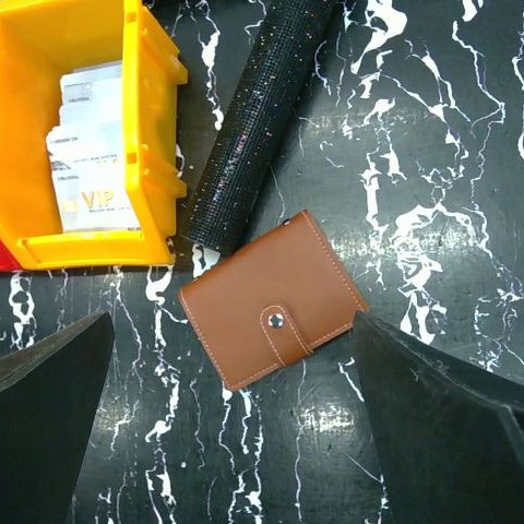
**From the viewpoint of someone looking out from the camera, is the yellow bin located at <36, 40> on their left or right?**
Left.

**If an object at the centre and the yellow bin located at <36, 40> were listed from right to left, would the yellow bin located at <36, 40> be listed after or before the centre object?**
After.

